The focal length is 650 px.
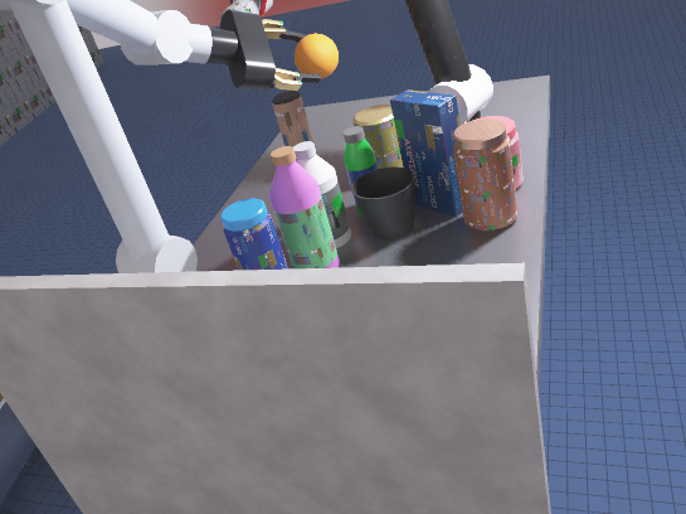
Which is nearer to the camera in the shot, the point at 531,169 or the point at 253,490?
the point at 253,490

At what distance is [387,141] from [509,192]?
0.24m

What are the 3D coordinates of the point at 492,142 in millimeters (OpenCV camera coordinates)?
(186, -142, 818)

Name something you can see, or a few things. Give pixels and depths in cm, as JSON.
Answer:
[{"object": "jar", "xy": [485, 174], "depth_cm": 83.7}, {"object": "cup", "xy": [390, 209], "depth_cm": 89.1}, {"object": "bottle", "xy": [301, 213], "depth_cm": 83.3}]

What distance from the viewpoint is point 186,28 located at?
863mm

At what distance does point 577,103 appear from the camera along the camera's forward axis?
273.4cm

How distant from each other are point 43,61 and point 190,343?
13.07 inches

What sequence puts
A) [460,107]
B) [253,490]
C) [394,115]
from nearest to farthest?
[253,490] < [394,115] < [460,107]

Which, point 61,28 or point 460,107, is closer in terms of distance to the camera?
point 61,28

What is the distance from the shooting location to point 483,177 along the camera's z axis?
0.84 meters

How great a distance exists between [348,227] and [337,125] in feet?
1.46

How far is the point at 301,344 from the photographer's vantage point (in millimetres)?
529

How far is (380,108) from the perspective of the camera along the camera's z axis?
1.05m

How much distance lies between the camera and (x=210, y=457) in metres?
0.66

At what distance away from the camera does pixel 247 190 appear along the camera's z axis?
1173 millimetres

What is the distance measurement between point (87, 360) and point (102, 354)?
0.081 feet

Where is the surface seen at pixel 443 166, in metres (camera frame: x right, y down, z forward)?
(0.138, -0.124, 0.902)

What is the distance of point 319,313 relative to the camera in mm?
503
